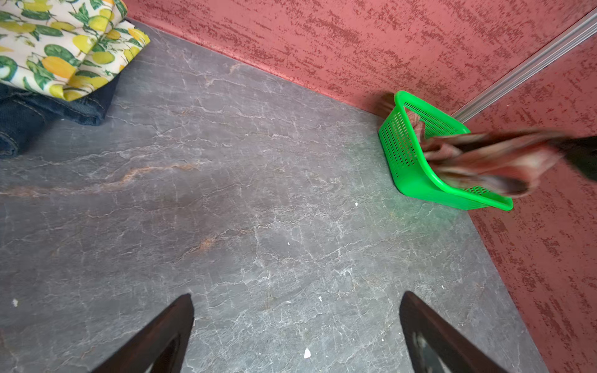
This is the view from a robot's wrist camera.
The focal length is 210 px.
> With the camera turning leftward, would whatever is at the centre of the current view leave the shot later or earlier than the folded lemon-print skirt? Return JSON.
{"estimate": "earlier"}
> In a 180-degree rotated copy of this photo, is the gripper to the left of the folded lemon-print skirt? Return JSON.
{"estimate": "yes"}
> Want the green perforated basket @ (405, 162) farther from the image centre? Push it from which side, right or left? Return JSON.
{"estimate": "left"}
